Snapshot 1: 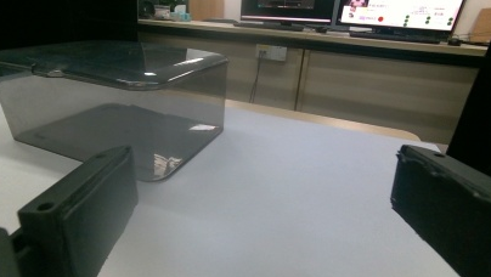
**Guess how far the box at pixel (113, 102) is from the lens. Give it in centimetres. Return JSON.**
{"result_cm": 23.2}

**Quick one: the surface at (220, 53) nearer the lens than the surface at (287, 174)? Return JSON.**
{"result": false}

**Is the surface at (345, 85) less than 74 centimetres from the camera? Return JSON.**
{"result": false}

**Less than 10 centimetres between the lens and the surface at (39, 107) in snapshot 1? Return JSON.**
{"result": false}

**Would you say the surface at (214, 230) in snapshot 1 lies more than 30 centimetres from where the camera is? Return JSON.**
{"result": false}

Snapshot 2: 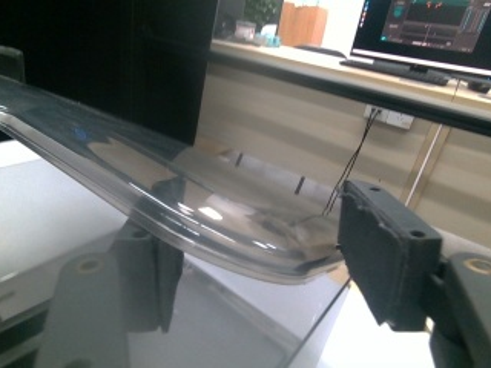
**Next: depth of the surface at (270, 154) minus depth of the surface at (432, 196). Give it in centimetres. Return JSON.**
{"result_cm": 31.0}

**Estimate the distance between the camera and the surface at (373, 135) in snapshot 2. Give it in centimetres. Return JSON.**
{"result_cm": 131.8}

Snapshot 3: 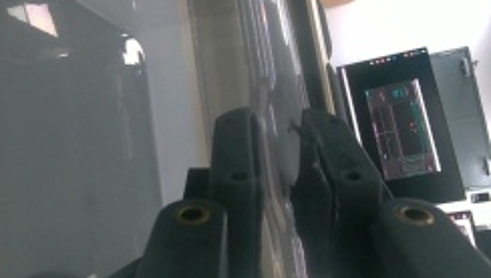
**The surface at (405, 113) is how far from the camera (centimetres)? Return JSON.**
{"result_cm": 170.7}

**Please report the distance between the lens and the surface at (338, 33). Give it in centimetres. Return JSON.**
{"result_cm": 406.7}

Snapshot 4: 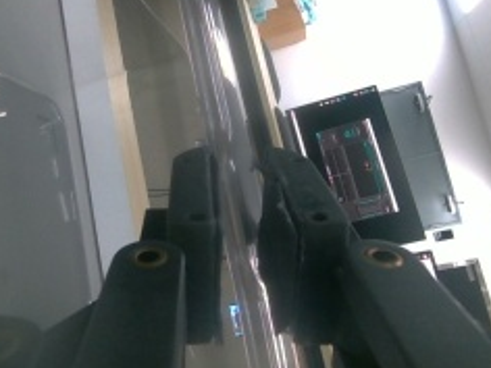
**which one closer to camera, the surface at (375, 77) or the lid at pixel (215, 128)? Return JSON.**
{"result": "lid at pixel (215, 128)"}

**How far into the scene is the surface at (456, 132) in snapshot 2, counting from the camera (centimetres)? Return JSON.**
{"result_cm": 119.3}

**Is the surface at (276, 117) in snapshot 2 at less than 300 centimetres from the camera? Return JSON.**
{"result": true}

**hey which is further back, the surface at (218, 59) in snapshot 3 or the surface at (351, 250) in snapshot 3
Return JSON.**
{"result": "surface at (218, 59) in snapshot 3"}

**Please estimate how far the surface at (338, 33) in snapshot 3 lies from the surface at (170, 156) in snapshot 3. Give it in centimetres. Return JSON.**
{"result_cm": 399.9}

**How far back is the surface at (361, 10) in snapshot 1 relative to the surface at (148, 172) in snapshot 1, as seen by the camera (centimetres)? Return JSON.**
{"result_cm": 127.4}

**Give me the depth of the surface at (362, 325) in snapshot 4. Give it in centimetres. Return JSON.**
{"result_cm": 6.6}

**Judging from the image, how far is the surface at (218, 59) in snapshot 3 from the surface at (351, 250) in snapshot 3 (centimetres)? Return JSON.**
{"result_cm": 5.2}

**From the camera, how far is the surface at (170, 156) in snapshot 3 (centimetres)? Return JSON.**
{"result_cm": 30.9}

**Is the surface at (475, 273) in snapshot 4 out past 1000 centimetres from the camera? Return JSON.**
{"result": false}

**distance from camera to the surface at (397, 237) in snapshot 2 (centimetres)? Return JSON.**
{"result_cm": 7.1}

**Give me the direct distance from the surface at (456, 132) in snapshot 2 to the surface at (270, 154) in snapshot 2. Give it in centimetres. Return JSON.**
{"result_cm": 75.1}

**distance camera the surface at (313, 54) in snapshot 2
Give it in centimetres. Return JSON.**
{"result_cm": 164.4}

